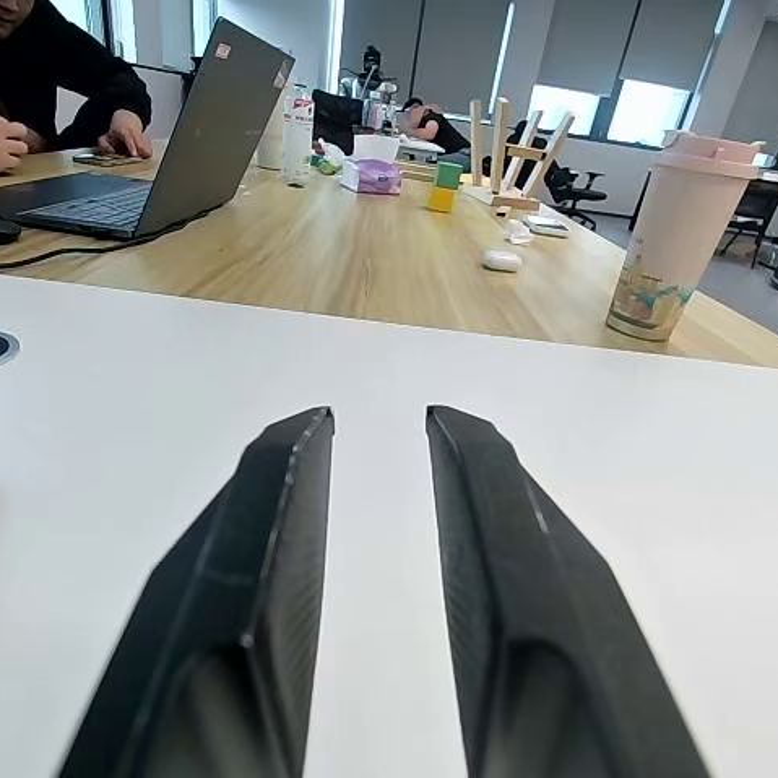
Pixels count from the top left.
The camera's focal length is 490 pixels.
what is distance of the cup to the camera
Report lengths in m. Format: JSON
Answer:
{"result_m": 0.426}
Does a 0.15 meters opening suffice to grasp the cup across its width? Format: JSON
Answer:
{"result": true}
